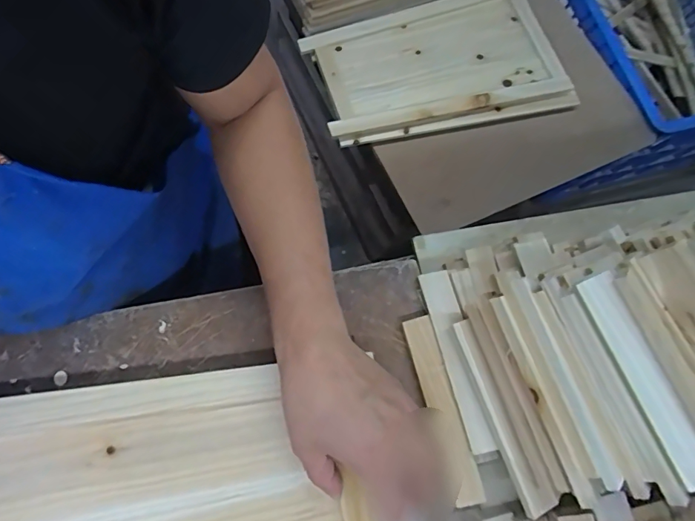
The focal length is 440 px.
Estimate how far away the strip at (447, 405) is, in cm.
39.2
